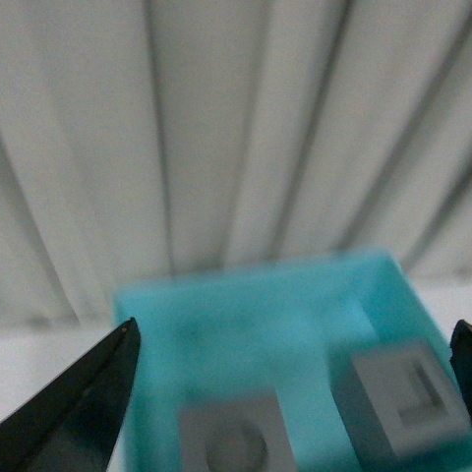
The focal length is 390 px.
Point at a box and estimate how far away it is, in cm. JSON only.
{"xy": [235, 435], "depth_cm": 32.9}
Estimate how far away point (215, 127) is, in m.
0.31
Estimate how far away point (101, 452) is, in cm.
8.1
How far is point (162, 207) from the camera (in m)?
0.35
